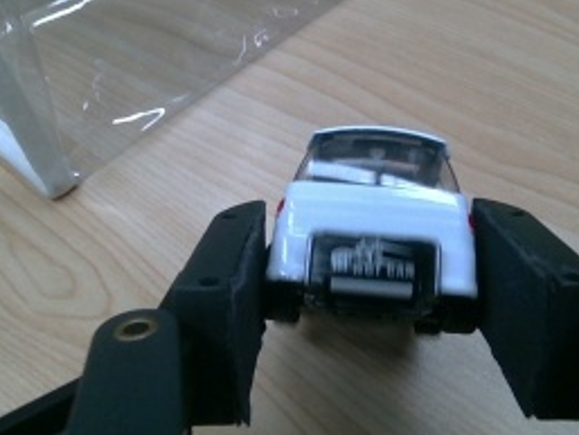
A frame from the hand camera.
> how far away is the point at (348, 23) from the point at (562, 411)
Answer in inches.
That's roughly 7.8 inches.
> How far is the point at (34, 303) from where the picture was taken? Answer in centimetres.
15.2 centimetres.
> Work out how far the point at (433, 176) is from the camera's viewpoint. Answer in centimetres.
About 9.8 centimetres.
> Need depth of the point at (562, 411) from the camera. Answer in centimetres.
That's 7.3 centimetres.
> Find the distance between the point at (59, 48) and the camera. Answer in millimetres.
Around 221 millimetres.
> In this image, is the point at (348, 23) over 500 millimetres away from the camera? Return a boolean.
False
